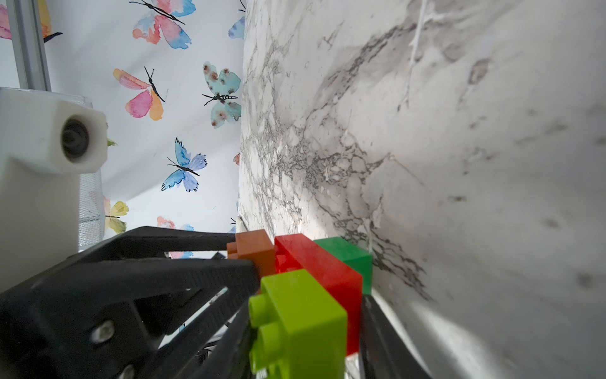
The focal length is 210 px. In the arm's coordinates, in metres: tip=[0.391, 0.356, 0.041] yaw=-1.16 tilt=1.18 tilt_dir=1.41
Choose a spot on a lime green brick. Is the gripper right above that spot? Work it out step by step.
Lime green brick: pixel (300, 319)
Going straight down, the gripper lands at: (364, 295)
Gap right in the image ≈ 0.030 m (measured parallel to the ground, though from here the point appears left of the landing spot)
Gap up in the image ≈ 0.013 m (measured parallel to the ground, though from here the point appears below the landing spot)
Image right, in the arm's axes = (cos(yaw), sin(yaw)) = (cos(-1.16), sin(-1.16)) = (0.399, -0.917)
Image up, in the arm's axes = (-sin(yaw), cos(yaw)) = (0.917, 0.399)
Move = gap right × image right + gap up × image up = 0.030 × (0.399, -0.917) + 0.013 × (0.917, 0.399) = (0.024, -0.022) m
Target = tip + move = (0.391, 0.356) + (0.024, -0.022) = (0.415, 0.334) m
Length of the move = √(0.024² + (-0.022)²) = 0.033 m
Lined up (within 0.02 m)? 0.033 ≥ 0.02, so no
